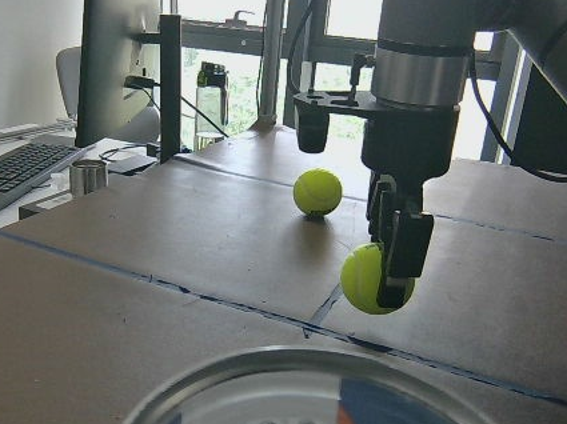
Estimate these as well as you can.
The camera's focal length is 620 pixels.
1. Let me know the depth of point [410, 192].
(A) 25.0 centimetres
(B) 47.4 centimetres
B
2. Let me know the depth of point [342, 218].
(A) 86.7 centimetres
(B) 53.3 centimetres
A
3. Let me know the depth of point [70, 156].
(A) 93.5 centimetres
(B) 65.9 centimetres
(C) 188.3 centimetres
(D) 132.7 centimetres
D
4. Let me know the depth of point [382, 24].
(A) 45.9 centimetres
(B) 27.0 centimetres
A
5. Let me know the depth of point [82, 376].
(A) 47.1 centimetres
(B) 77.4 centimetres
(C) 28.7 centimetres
A
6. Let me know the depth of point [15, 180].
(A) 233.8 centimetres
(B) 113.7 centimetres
B
